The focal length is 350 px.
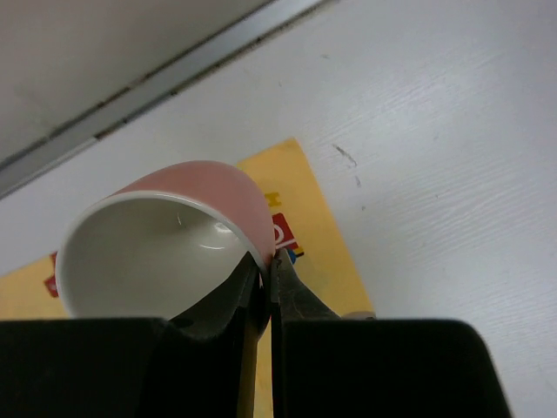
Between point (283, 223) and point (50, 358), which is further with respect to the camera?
point (283, 223)

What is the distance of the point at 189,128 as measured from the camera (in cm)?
33.2

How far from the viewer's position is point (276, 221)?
0.322 meters

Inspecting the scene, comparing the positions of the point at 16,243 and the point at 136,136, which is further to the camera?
the point at 16,243

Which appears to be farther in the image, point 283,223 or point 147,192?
point 283,223

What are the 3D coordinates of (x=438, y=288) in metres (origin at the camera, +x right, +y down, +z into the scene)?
(0.137, 0.067, 0.298)

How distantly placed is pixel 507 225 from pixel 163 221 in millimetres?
269

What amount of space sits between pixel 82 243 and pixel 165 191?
45 mm

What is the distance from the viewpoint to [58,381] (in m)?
0.030

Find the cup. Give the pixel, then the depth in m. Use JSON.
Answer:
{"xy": [174, 226], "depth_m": 0.194}

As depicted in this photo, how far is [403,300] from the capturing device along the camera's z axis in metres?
0.305

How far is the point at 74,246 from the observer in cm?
12.9

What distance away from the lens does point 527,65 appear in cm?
26.7

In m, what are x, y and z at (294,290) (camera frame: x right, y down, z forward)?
(0.004, 0.022, 0.096)

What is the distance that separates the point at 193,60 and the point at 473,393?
0.353m

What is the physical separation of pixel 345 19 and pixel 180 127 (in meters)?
0.178

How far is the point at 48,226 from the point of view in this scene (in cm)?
38.0

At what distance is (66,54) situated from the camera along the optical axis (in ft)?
0.888
